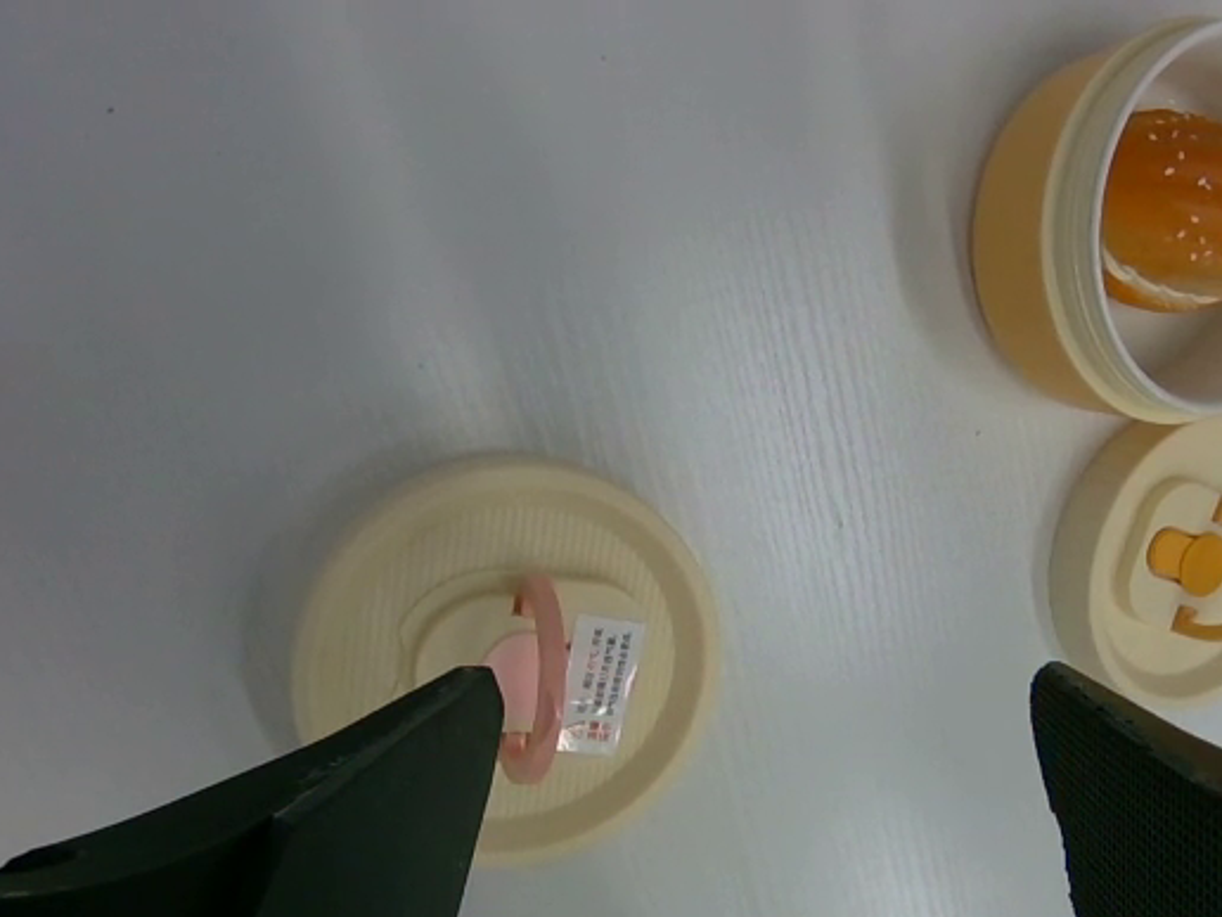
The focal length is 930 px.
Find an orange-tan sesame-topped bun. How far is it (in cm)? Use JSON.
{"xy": [1199, 207], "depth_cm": 25.7}
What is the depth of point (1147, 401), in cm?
27.8
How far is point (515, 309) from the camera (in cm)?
24.2
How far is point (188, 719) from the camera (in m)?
0.231
